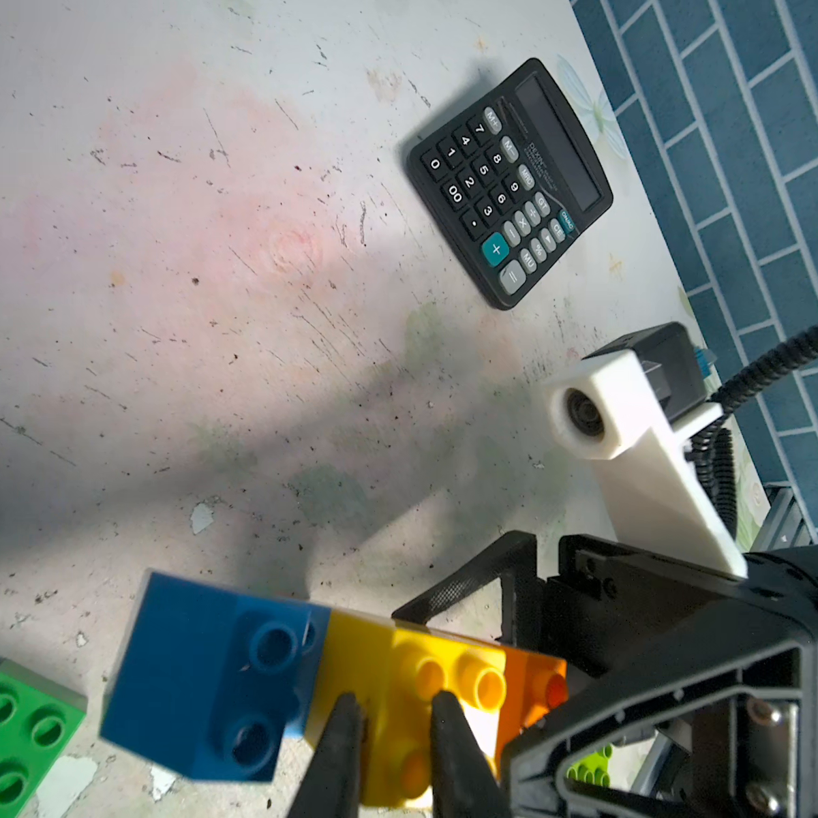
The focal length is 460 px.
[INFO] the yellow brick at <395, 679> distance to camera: 9.1 centimeters
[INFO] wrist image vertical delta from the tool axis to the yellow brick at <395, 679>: up: 0.7 centimeters
